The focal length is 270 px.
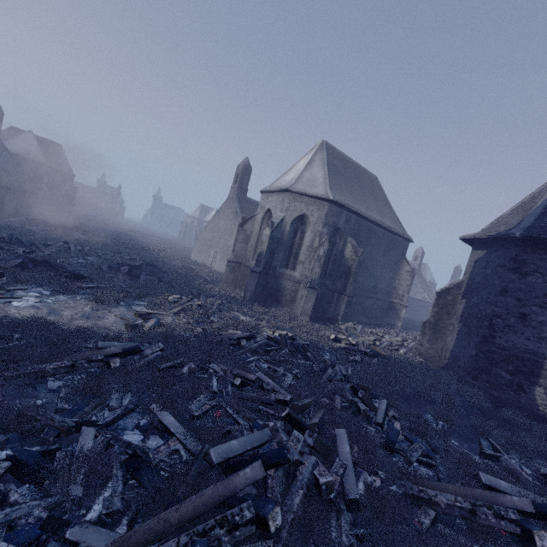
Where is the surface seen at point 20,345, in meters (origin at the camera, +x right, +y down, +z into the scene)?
(-5.00, 1.43, 5.41)

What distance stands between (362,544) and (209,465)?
7.60 feet

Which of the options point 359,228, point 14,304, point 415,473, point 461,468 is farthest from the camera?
point 359,228

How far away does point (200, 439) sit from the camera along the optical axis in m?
4.56

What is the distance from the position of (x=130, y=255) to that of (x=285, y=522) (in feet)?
78.6

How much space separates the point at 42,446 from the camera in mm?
3752

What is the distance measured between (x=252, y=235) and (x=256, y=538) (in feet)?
55.0

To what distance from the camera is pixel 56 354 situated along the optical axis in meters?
5.41

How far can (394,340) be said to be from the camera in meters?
16.3

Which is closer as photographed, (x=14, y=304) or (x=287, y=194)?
(x=14, y=304)

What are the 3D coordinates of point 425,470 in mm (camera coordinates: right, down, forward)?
(3127, 4060, 5637)

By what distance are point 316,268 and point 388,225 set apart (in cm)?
842

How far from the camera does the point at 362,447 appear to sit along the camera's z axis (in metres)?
5.29

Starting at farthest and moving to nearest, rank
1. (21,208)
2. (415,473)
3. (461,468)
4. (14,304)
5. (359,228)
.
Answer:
1. (21,208)
2. (359,228)
3. (14,304)
4. (461,468)
5. (415,473)

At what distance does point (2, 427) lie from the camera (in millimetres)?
3711

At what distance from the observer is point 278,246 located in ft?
56.2

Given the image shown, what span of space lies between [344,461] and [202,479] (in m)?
2.41

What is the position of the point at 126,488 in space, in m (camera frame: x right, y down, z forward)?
(-1.89, 2.76, 3.52)

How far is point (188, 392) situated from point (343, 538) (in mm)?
3698

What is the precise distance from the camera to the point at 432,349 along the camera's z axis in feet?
49.9

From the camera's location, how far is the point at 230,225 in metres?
29.5

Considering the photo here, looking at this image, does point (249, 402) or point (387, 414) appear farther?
point (387, 414)

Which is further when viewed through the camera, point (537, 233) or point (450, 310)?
point (450, 310)
